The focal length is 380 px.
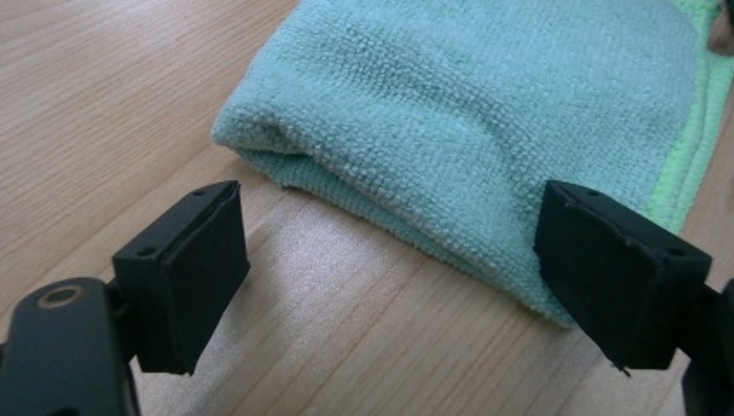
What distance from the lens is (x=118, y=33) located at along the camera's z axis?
0.137 m

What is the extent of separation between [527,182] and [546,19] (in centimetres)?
6.1

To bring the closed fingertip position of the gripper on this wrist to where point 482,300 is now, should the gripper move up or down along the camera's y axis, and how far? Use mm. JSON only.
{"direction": "down", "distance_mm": 19}

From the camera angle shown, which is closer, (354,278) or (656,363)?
(656,363)

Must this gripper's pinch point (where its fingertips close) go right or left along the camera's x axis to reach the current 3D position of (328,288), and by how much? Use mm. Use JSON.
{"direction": "left", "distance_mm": 21}

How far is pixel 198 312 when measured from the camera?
7.5 centimetres

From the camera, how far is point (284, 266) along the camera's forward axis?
10.5cm

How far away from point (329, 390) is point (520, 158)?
0.076m

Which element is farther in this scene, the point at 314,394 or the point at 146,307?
the point at 314,394

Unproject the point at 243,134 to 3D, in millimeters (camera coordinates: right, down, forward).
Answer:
(-32, -19, 97)

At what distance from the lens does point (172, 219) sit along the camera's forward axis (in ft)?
0.249

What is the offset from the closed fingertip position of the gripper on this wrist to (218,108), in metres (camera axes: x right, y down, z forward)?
(-0.060, -0.040, 0.013)

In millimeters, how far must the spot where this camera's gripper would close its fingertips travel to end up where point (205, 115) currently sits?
75

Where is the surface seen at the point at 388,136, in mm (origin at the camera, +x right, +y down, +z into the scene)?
(6, -18, 94)

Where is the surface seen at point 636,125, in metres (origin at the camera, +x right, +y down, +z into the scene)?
(0.076, -0.023, 0.105)

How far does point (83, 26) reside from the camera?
0.138m

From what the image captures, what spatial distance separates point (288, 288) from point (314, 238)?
0.62 inches

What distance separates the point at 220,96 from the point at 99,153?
42mm

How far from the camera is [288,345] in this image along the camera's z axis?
0.320 feet

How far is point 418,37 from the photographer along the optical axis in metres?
0.101

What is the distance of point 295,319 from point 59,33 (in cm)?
13.7

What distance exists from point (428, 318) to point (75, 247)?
102 mm

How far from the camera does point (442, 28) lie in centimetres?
10.7

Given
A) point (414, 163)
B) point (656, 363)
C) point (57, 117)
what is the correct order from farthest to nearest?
point (57, 117) → point (414, 163) → point (656, 363)

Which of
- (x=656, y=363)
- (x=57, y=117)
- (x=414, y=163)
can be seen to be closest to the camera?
(x=656, y=363)

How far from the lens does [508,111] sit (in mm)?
98
